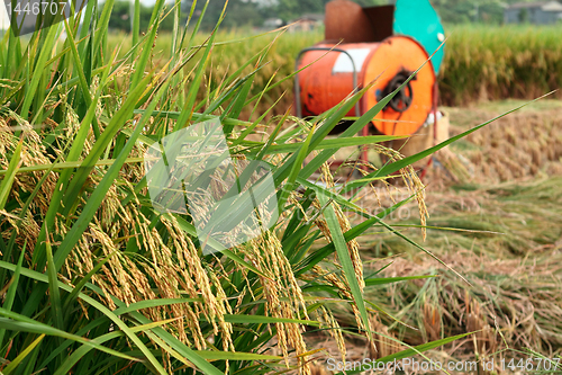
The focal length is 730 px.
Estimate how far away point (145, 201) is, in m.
2.050
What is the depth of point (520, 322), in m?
3.163
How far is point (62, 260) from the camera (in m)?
1.978
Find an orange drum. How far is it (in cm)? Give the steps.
Pixel: (364, 72)
Opposite edges: (299, 73), (433, 89)
Size in the image = √((433 − 299)² + (89 − 73)²) = 135 px
Physical size ≈ 85.0 cm
Depth = focal length × physical size / size in the image = 730 × 85.0 / 135 = 459.6 cm
